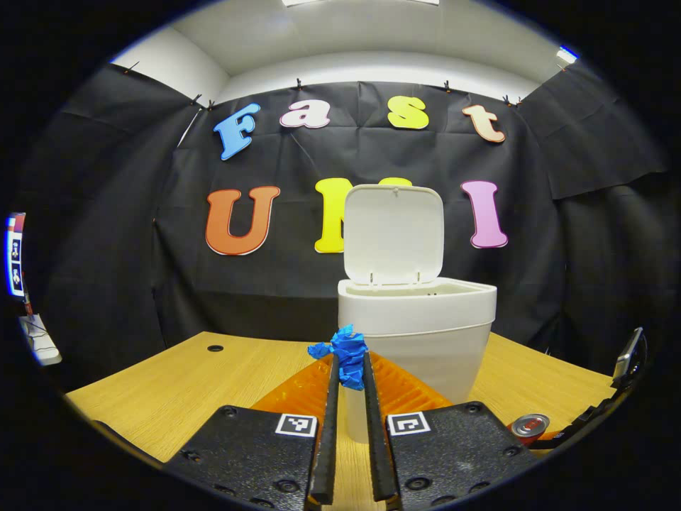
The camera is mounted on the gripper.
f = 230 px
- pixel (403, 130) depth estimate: 0.770 m.
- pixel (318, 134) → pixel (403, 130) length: 0.343 m.
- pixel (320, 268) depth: 0.731 m.
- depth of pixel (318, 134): 0.783 m.
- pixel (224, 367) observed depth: 0.456 m.
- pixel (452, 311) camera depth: 0.200 m.
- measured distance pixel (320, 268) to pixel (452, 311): 0.559 m.
